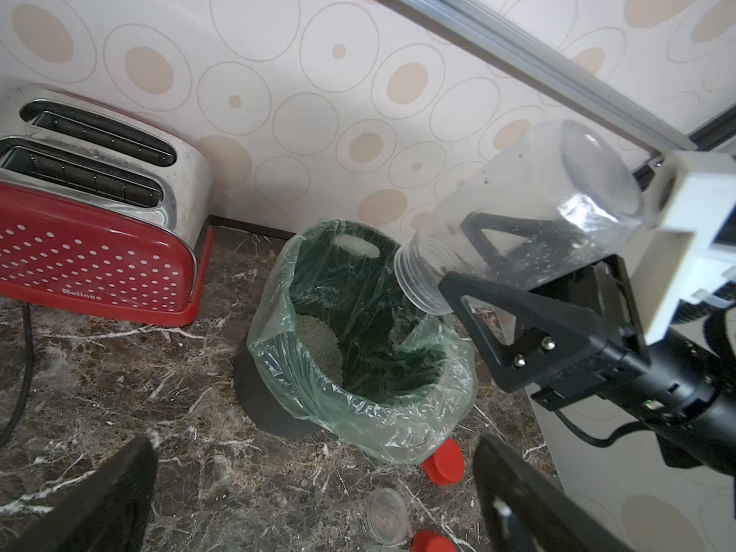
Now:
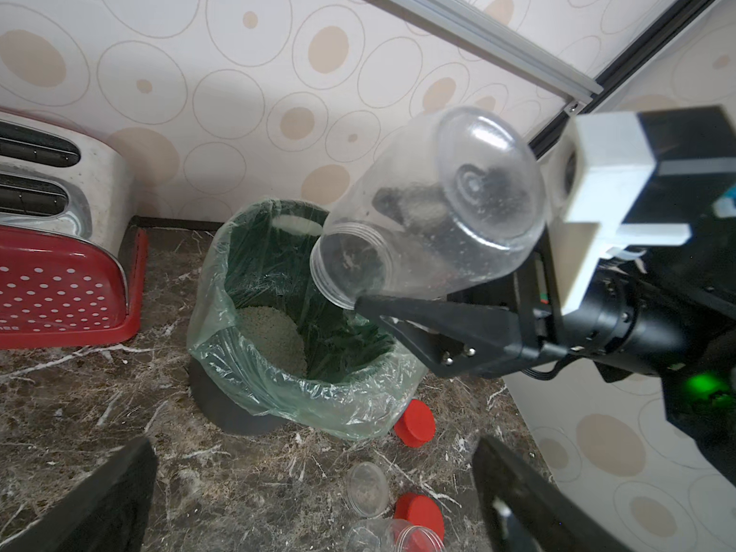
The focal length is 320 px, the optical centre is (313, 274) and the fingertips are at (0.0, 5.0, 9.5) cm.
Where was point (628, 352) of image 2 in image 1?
[700, 431]
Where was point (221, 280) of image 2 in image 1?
[287, 288]
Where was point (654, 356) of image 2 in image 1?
[729, 447]
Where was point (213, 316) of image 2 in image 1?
[276, 319]
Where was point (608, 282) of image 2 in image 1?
[691, 346]
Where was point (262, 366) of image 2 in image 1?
[315, 373]
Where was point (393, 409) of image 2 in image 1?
[431, 440]
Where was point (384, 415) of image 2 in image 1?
[421, 445]
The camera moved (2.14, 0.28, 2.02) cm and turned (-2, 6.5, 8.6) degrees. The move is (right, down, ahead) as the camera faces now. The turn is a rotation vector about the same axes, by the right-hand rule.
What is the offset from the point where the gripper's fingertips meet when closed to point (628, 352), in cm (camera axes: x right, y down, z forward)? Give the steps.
Match in image 1: (700, 431)
Lens distortion: small
Corrected for the turn = (700, 431) rotated by (2, -6.5, -8.6) degrees = (632, 351)
Disparity in x = 632 − 628 = 4 px, too small to triangulate
Depth ≈ 19.0 cm
Right of the camera ≈ 18.9 cm
Down from the camera ≈ 4.3 cm
From the fingertips = (right, down, depth) − fingertips = (18.9, 4.3, 19.0) − (0.0, 5.0, 9.5) = (18.9, -0.7, 9.5) cm
If I closed now, would that point be between the fingertips? no
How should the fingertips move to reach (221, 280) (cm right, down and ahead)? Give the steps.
Match in image 1: (287, 288)
Lens distortion: small
Corrected for the turn = (287, 288) rotated by (2, -6.5, -8.6) degrees = (252, 284)
Disparity in x = 252 − 221 = 31 px
Pixels from centre = 252 − 313 = -61 px
Depth = (focal length × move right − pixels from centre × move ahead) ÷ disparity = (320 × 2.14 − (-61) × 2.02) ÷ 31 = (684.8 − (-123.22)) ÷ 31 = 808.02 ÷ 31 = 26.1 cm
Right of the camera = (x − centre x) × depth ÷ focal length = (221 − 313) × 26.1 ÷ 320 = -7.5 cm
Down from the camera = (y − centre y) × depth ÷ focal length = (280 − 274) × 26.1 ÷ 320 = 0.5 cm
From the fingertips = (right, down, depth) − fingertips = (-7.5, 0.5, 26.1) − (0.0, 5.0, 9.5) = (-7.5, -4.5, 16.6) cm
If I closed now, would that point be between the fingertips? no
